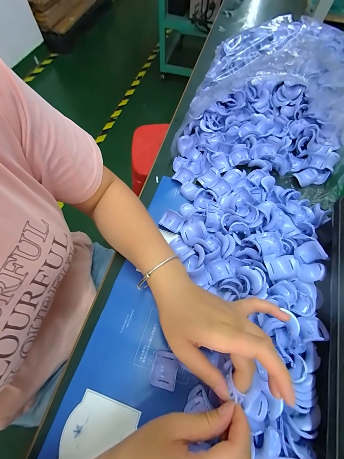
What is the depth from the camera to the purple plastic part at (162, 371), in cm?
26.5
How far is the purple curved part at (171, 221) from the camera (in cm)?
35.8
